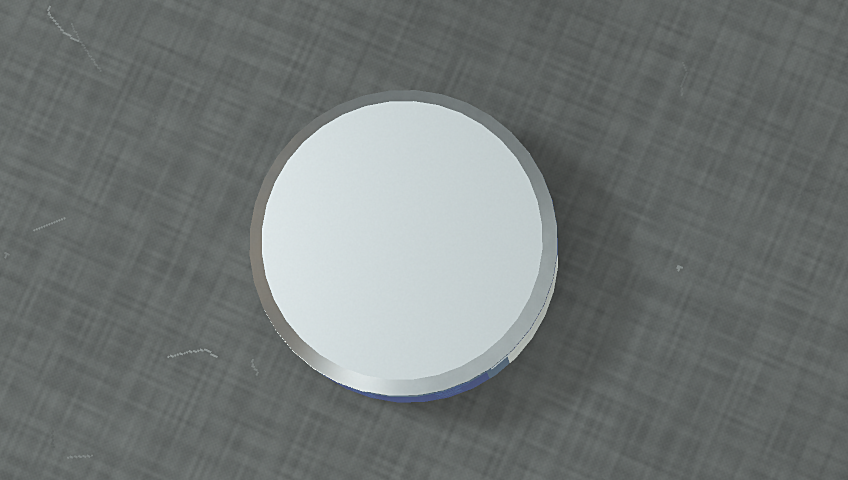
<question>What's the distance between point (503,200) and the can at (405,246)? (in cm) Tell me briefly.</question>
<answer>It's about 3.0 cm.</answer>
<question>Where along the depth axis is the can at (405,246), counting from the camera? (in cm) Tell me briefly.</question>
<answer>Maybe 56.6 cm.</answer>
<question>What's the distance from my viewpoint to point (503,200)? (in cm) Tell me briefly.</question>
<answer>Around 56.6 cm.</answer>
